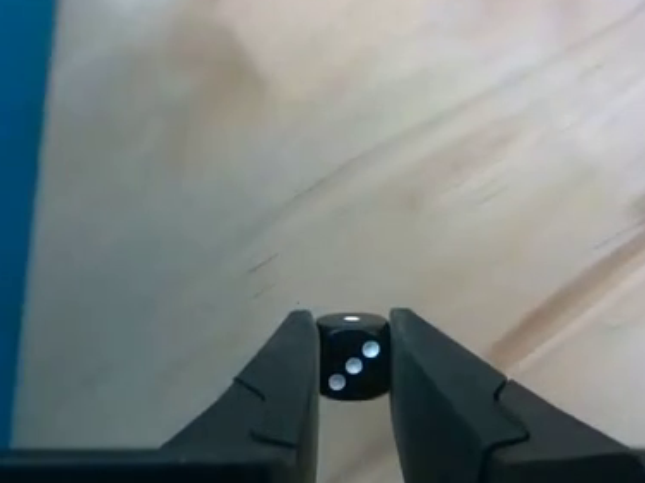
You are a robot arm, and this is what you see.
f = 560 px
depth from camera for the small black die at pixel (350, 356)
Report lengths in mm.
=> approx. 100 millimeters
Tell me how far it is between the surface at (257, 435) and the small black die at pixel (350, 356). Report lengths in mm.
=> approx. 41 millimeters
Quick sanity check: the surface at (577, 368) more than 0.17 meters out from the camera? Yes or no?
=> no
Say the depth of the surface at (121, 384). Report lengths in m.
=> approx. 0.135 meters
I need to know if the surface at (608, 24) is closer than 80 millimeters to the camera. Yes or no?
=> no
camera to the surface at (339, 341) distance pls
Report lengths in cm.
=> approx. 9.9 centimeters
